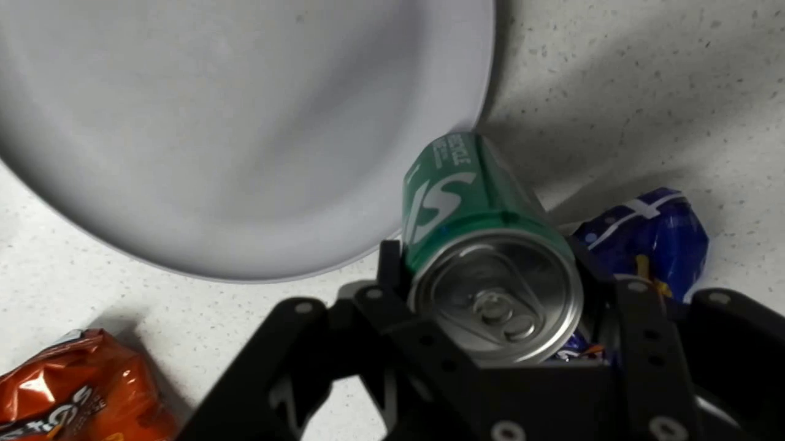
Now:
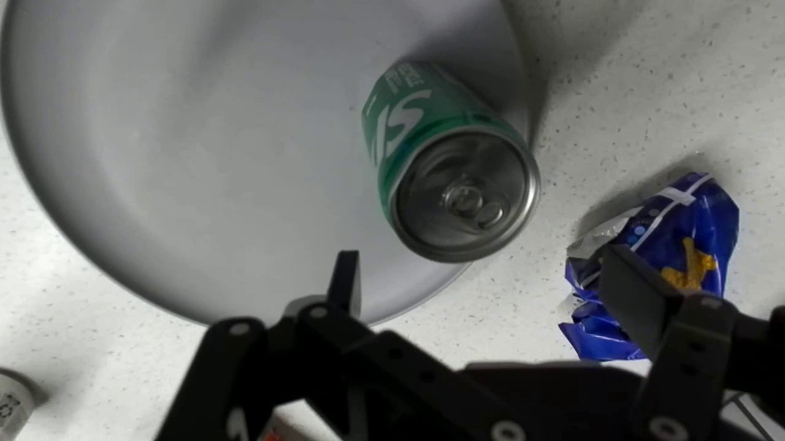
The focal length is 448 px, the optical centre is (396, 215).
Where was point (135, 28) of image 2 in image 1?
out of view
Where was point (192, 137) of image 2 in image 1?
[117, 25]
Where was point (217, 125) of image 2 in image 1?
[146, 18]
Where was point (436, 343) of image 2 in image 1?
hidden
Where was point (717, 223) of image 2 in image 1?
[680, 247]
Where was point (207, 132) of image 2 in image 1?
[134, 23]
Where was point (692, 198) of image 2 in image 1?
[655, 212]
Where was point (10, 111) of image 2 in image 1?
out of view
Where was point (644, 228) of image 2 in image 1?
[596, 235]
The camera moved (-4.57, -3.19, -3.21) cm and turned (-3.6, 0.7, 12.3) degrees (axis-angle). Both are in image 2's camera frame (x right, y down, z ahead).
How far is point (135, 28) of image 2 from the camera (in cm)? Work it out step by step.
Same point in image 1: out of view, so can't triangulate
Estimated depth ~ 21.3 cm
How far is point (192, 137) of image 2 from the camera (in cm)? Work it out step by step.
Same point in image 1: (117, 25)
Lens distortion: small
Corrected for the turn = (117, 25) rotated by (3.6, -0.7, -12.3) degrees = (64, 57)
Shift in x = 64 - 192 = -128 px
Pixels from centre = 64 - 396 = -332 px
Depth = (focal length * move right - pixels from centre * move ahead) / shift = (448 * (-4.57) - (-332) * (-3.21)) / (-128) = (-2047.36 - 1065.72) / (-128) = -3113.08 / (-128) = 24.3 cm
